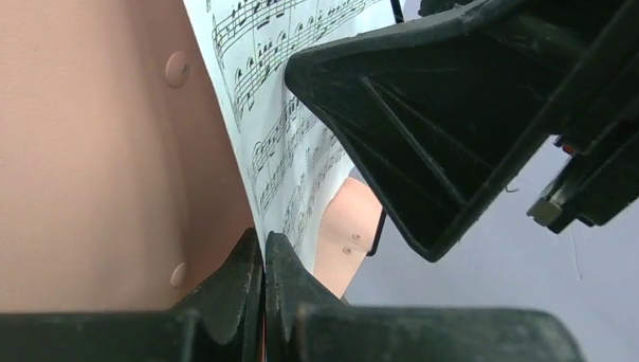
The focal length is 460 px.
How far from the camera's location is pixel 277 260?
4.53 inches

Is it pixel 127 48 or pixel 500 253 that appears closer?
pixel 127 48

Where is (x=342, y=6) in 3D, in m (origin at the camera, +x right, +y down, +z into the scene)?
(0.008, -0.064, 0.171)

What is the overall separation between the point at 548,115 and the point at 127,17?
90 mm

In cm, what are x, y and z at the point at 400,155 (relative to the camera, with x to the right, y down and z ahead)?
(2.3, -0.7, 13.4)

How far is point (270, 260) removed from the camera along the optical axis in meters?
0.116

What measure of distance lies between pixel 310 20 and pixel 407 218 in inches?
2.80

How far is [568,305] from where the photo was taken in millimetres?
579

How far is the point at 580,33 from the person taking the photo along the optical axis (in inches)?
3.47

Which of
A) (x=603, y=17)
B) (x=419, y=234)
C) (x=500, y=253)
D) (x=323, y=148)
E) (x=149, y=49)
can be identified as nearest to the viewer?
(x=603, y=17)

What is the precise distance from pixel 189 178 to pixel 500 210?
563 mm

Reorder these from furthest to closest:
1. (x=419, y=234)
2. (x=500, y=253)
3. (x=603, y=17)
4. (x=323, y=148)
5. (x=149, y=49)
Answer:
(x=500, y=253)
(x=323, y=148)
(x=419, y=234)
(x=149, y=49)
(x=603, y=17)

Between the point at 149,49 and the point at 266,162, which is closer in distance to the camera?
the point at 149,49

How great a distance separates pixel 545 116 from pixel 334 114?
0.065 m

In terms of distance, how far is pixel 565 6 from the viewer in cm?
8.8

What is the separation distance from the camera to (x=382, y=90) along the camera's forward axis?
12.9 centimetres

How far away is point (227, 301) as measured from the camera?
0.287ft

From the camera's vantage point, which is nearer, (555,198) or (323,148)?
(555,198)

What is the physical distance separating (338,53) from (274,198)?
0.171 feet

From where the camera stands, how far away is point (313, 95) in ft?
0.480

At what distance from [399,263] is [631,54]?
0.701 m

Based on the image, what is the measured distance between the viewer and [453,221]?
125mm

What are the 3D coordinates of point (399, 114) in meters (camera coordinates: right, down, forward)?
(0.021, -0.018, 0.129)
